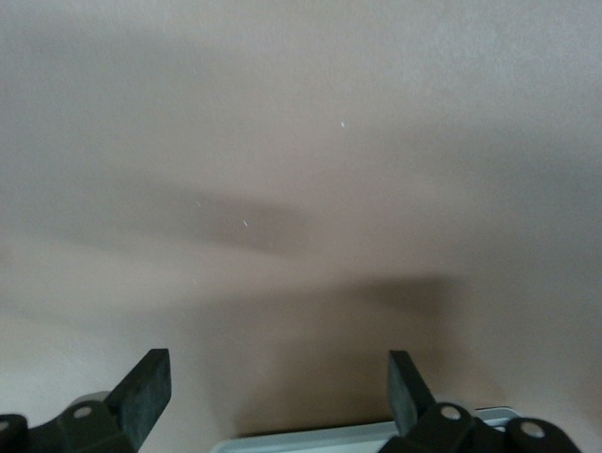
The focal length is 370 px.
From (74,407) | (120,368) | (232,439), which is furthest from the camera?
(232,439)

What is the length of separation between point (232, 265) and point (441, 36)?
0.204 meters

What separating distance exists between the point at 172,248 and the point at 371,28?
0.199 metres

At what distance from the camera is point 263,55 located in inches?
8.71

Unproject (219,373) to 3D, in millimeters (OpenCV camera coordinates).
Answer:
(-71, 129, 323)

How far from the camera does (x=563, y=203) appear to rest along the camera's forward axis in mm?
256

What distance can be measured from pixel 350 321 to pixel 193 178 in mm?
165

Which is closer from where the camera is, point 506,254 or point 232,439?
point 506,254

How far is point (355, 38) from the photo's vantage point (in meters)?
0.217

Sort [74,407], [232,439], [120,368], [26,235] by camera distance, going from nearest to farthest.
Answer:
[74,407], [26,235], [120,368], [232,439]

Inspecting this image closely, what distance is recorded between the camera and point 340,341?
1.008ft

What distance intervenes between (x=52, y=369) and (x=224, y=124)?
0.271m

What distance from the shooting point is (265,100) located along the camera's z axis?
0.759 feet

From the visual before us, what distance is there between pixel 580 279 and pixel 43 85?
40.0cm

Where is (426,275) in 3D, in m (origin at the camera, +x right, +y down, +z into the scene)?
(0.096, 0.038, 0.281)

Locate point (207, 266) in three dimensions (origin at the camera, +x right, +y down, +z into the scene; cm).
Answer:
(-7.1, 3.0, 28.0)

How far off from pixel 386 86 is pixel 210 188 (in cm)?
13.3

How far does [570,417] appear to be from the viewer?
1.117 ft

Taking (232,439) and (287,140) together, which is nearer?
(287,140)

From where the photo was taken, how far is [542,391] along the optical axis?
1.075 ft

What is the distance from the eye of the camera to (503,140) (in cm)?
23.9

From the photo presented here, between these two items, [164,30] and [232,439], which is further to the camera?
[232,439]

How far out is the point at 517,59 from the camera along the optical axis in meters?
0.220
